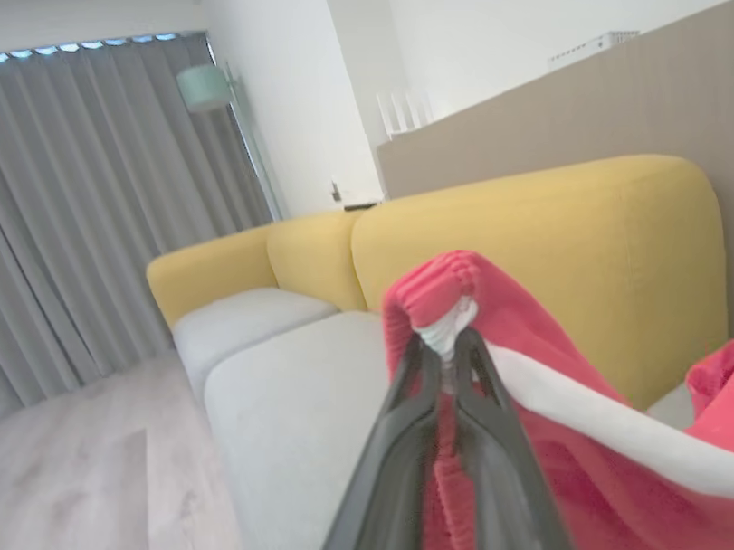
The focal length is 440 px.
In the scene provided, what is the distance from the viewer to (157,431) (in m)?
1.98

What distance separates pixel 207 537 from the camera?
1.17 m

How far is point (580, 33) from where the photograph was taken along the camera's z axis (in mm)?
1173

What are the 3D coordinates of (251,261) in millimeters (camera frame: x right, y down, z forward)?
(-650, -70, 2705)

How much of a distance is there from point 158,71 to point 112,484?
276.8cm

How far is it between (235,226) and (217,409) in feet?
8.46

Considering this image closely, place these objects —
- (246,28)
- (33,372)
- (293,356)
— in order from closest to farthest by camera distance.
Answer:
(293,356) < (246,28) < (33,372)

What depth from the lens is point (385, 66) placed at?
1.88 m

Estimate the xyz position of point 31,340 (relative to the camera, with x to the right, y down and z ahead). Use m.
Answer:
(-2.080, 0.418, 3.062)

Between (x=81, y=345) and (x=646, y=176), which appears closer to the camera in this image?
(x=646, y=176)

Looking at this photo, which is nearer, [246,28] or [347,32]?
[347,32]

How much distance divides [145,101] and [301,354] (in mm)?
2815

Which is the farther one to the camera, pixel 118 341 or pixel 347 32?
pixel 118 341

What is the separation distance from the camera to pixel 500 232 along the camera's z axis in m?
0.88

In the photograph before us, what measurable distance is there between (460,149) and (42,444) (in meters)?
2.35

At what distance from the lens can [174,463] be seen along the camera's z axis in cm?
165.0

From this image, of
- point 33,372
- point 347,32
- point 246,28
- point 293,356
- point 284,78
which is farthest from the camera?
point 33,372

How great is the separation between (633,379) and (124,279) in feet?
10.88

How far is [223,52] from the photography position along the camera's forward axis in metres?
3.29

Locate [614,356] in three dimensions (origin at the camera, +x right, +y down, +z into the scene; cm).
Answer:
(42.4, 14.0, 69.4)

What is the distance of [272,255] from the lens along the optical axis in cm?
259.3

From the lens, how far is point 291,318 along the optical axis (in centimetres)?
171.5

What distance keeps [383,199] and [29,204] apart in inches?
95.32
